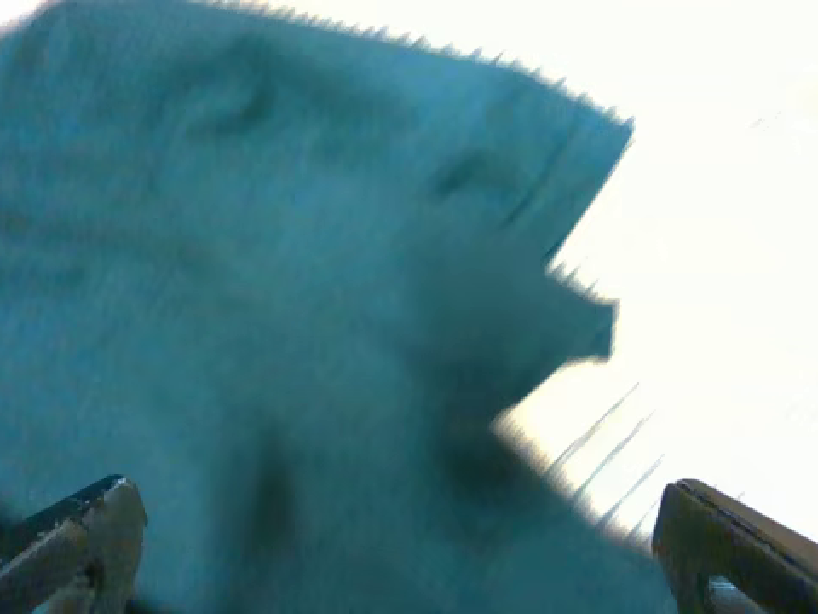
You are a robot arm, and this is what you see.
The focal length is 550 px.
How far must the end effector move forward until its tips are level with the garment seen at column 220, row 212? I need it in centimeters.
10.0 cm.

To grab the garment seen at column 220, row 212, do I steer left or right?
Left.

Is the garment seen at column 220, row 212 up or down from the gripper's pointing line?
Up.

